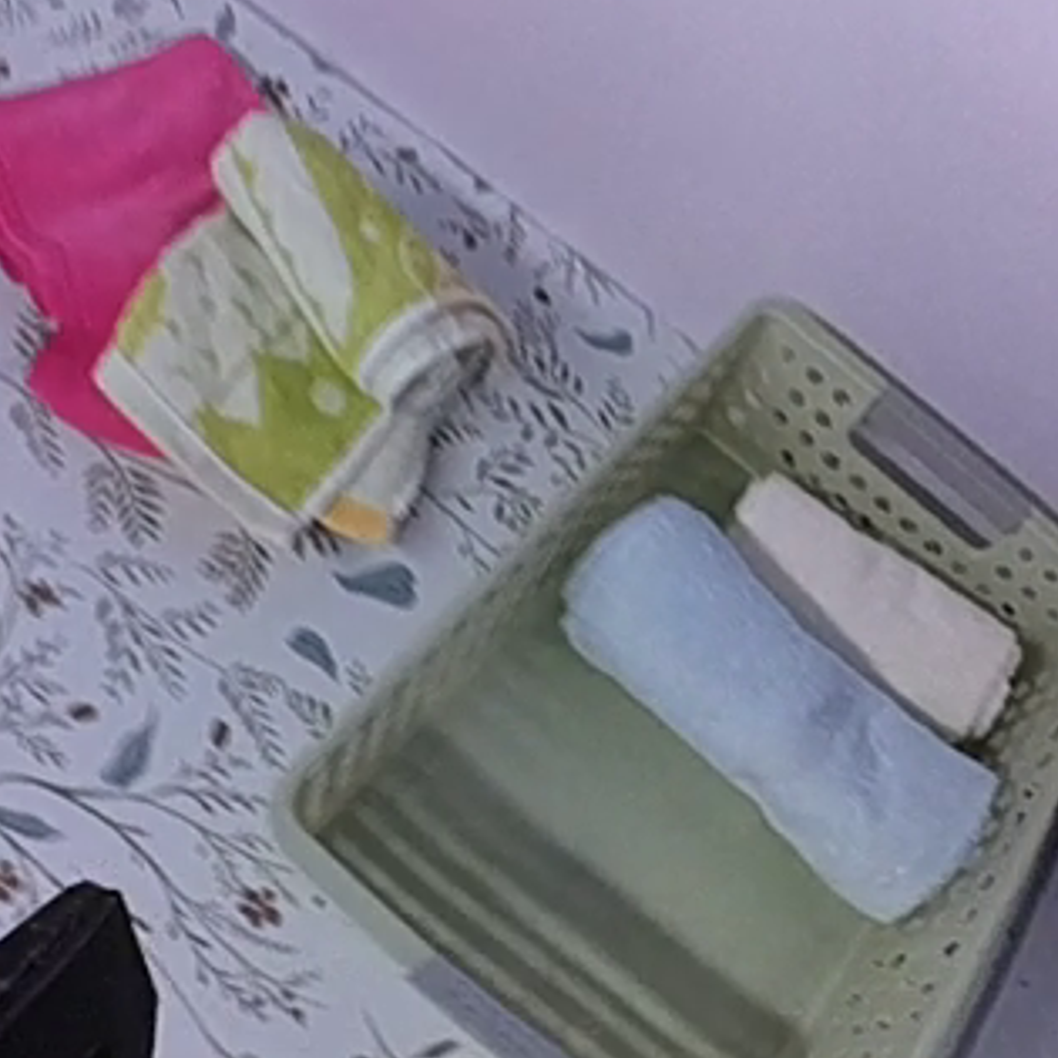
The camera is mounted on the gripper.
Query: 100 millimeters wide hole, the light blue towel located at (864, 794) pass or not
Result: yes
Query: How far off is the basket located at (559, 871) from whoever took this picture? Answer in mm. No need to be exact.
Result: 384
Query: Distance of the light blue towel located at (864, 794) from the lens? Answer in mm. No need to be exact.
Result: 375
Query: Work out how far the pink towel located at (82, 176) is from the camera's viewpoint. Answer in mm. No need to be exact.
Result: 463
